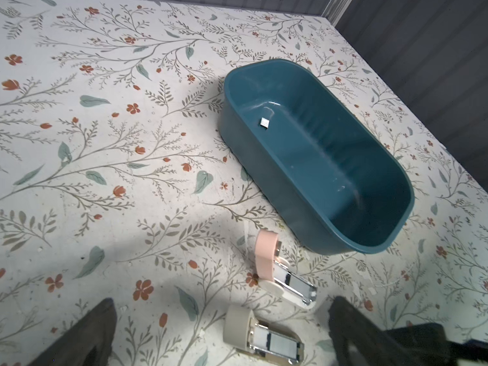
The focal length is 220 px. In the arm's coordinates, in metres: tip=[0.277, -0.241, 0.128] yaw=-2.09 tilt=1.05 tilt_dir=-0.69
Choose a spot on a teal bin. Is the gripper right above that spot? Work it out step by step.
Teal bin: pixel (250, 150)
Spot straight below the gripper: (184, 321)
Offset right in the image ≈ 0.056 m
Offset up in the image ≈ 0.155 m
Image right, in the arm's axes = (cos(yaw), sin(yaw)) = (cos(-2.09), sin(-2.09)) = (-0.496, -0.868)
Image up, in the arm's axes = (-sin(yaw), cos(yaw)) = (0.868, -0.496)
Move = offset right · image right + offset up · image up = 0.056 · (-0.496, -0.868) + 0.155 · (0.868, -0.496) = (0.107, -0.125) m
Target = tip + move = (0.277, -0.241) + (0.107, -0.125) = (0.384, -0.366) m
Distance to move = √(0.107² + (-0.125)²) = 0.165 m
Lined up (within 0.02 m)? 0.165 ≥ 0.02, so no
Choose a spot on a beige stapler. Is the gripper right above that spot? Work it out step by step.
Beige stapler: pixel (264, 337)
Spot straight below the gripper: (184, 321)
Offset right in the image ≈ 0.066 m
Offset up in the image ≈ -0.012 m
Image right, in the arm's axes = (cos(yaw), sin(yaw)) = (cos(-2.09), sin(-2.09)) = (-0.496, -0.868)
Image up, in the arm's axes = (-sin(yaw), cos(yaw)) = (0.868, -0.496)
Move = offset right · image right + offset up · image up = 0.066 · (-0.496, -0.868) + (-0.012) · (0.868, -0.496) = (-0.043, -0.051) m
Target = tip + move = (0.277, -0.241) + (-0.043, -0.051) = (0.234, -0.292) m
Distance to move = √((-0.043)² + (-0.051)²) = 0.067 m
Lined up (within 0.02 m)? 0.067 ≥ 0.02, so no
